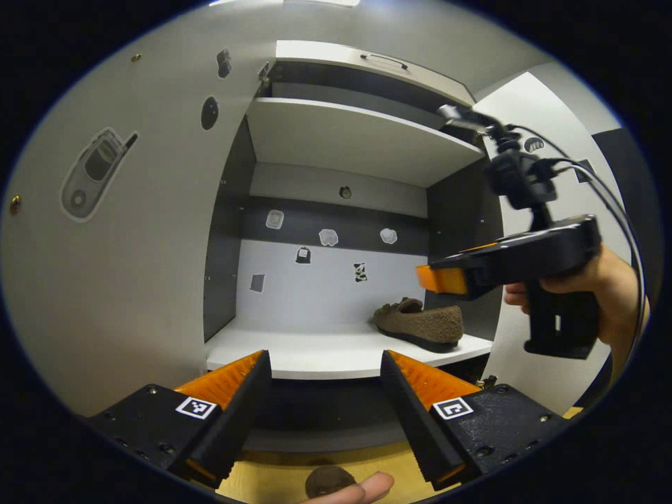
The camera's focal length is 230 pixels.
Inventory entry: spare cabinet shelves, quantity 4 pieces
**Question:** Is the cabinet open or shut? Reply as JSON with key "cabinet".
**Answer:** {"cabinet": "open"}

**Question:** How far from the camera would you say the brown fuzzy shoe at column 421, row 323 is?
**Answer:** 33.6 cm.

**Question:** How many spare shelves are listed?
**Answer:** The inventory lists 4 pieces.

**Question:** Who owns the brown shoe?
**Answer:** I can't tell from the photo who owns the shoe.

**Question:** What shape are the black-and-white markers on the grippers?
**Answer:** Square

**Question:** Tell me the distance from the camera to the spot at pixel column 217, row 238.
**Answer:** 30.2 cm.

